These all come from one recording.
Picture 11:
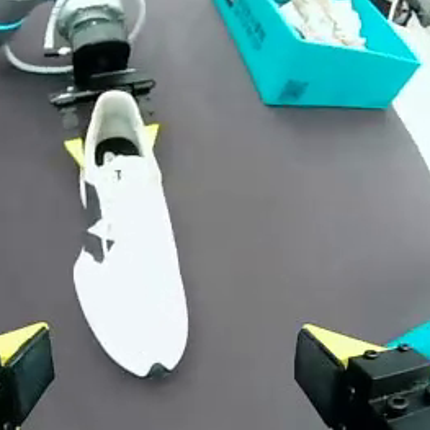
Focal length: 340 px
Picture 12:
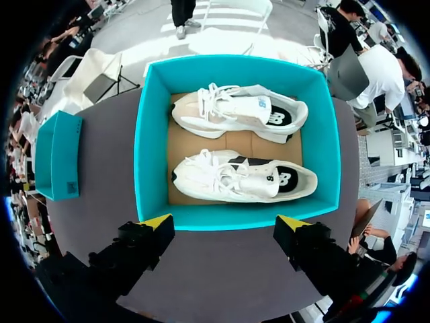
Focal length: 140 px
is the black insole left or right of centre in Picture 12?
right
